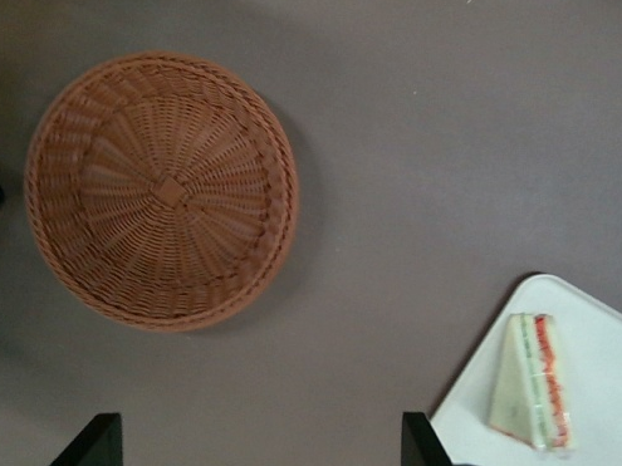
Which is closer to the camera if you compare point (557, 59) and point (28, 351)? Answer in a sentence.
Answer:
Point (557, 59) is in front.
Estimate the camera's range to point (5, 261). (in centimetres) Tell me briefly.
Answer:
Around 59.3 centimeters.
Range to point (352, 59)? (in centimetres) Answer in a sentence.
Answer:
I'd estimate 53.1 centimeters.
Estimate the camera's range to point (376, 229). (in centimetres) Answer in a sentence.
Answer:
The camera is 55.5 centimeters from point (376, 229).
